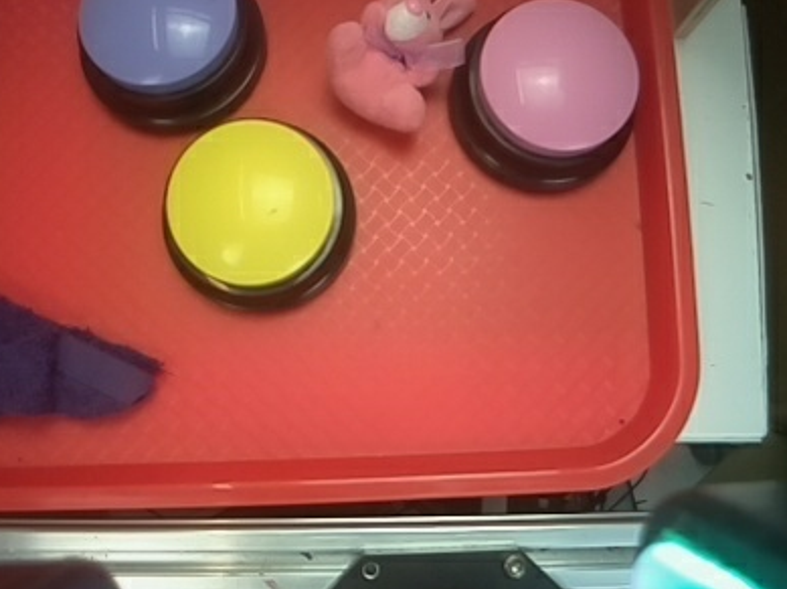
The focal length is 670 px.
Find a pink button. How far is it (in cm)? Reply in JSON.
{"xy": [555, 79], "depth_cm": 29.7}
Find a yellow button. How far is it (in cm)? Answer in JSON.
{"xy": [255, 207], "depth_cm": 28.6}
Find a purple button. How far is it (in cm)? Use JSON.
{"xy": [164, 21], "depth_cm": 29.6}
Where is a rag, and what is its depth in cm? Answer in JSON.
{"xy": [15, 367], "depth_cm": 29.4}
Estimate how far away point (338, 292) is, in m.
0.320
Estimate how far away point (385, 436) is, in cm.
31.5
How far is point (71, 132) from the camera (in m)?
0.325
